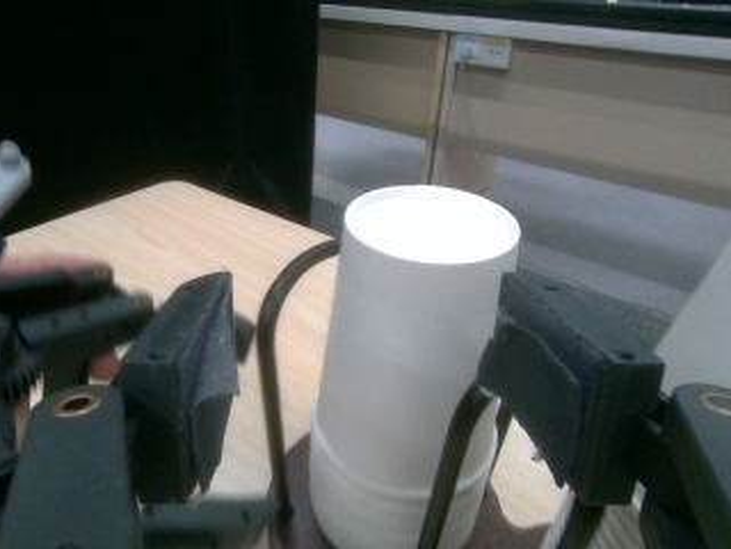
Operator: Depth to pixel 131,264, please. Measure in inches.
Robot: approx. 15.8 in
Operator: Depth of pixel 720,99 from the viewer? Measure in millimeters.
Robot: approx. 1037 mm
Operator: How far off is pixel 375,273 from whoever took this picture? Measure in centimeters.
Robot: approx. 15.2 cm
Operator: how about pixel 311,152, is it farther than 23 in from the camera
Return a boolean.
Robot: true
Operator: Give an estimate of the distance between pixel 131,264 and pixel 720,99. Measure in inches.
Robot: approx. 45.0 in
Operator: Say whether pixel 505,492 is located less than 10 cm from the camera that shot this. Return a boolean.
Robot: false
